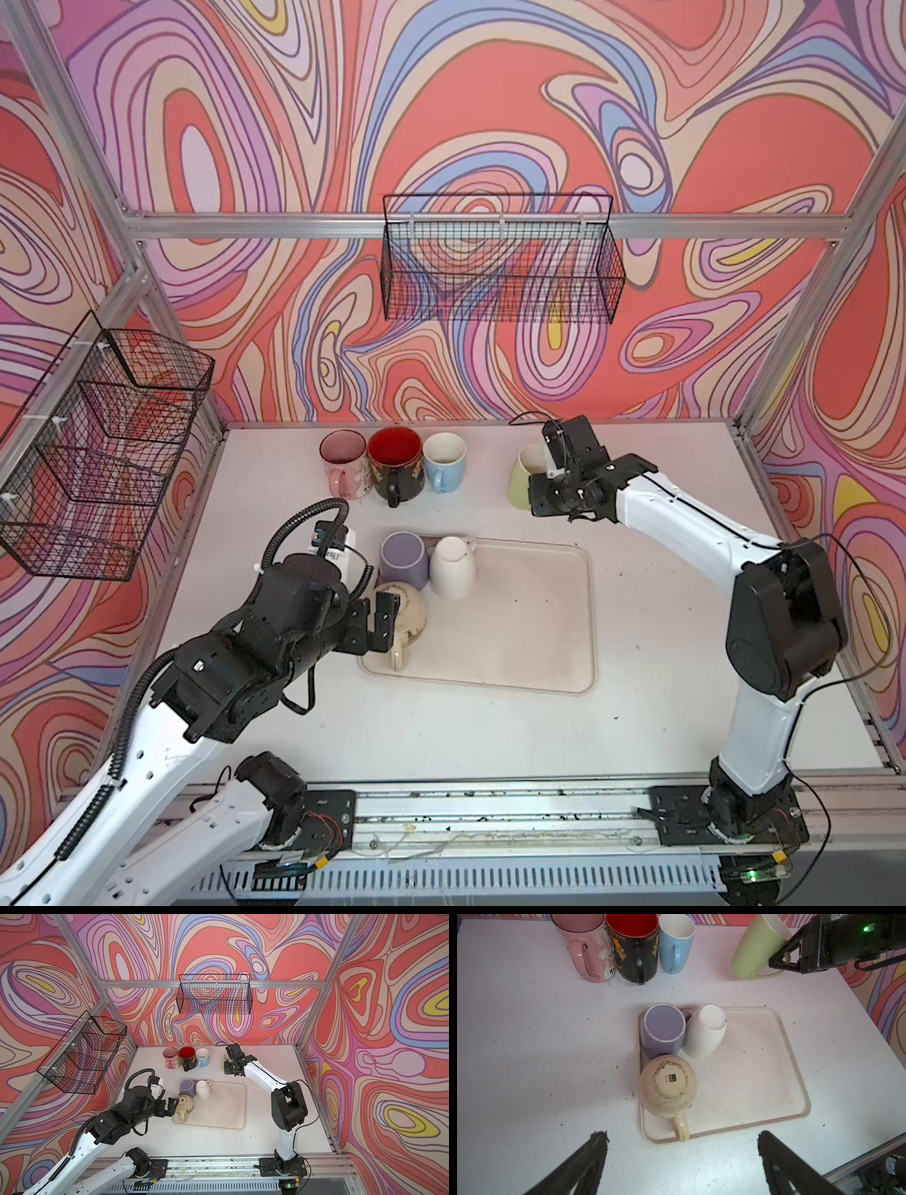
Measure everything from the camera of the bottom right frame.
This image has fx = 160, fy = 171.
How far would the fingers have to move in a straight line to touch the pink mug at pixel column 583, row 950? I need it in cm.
35.3 centimeters.
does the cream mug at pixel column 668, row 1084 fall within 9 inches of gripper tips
Yes.
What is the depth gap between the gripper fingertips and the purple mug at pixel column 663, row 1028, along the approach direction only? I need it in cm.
19.8 centimeters.
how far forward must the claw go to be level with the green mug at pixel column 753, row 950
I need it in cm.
29.8 centimeters.
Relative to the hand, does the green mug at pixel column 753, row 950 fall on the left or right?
Right.
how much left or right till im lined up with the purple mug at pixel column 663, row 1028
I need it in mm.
Left by 30 millimeters.
